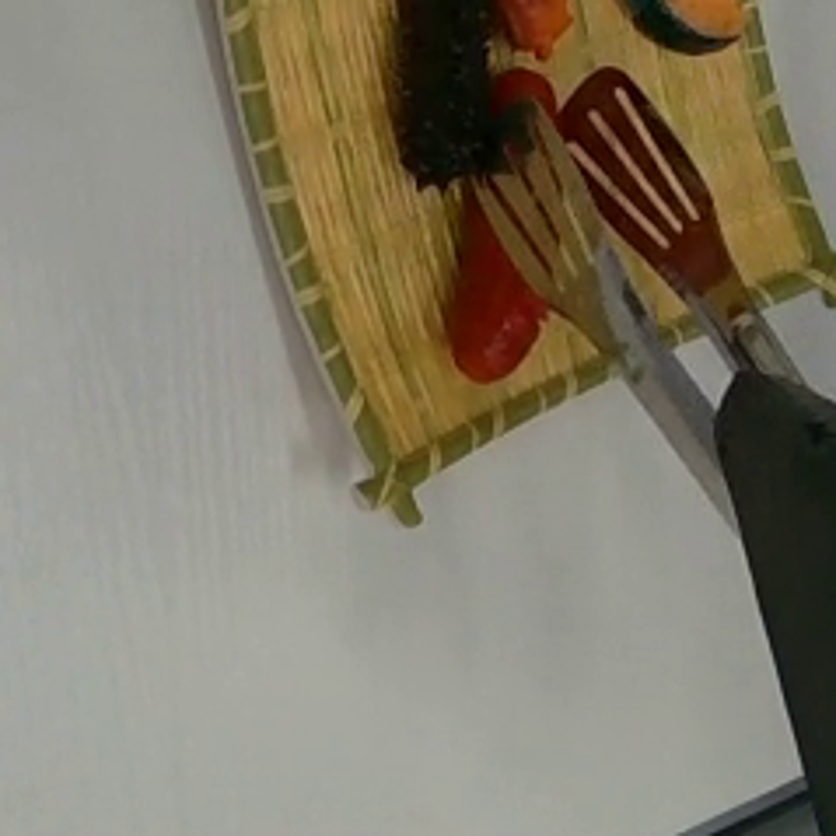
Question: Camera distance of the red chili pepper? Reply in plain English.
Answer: It's 0.405 m away.

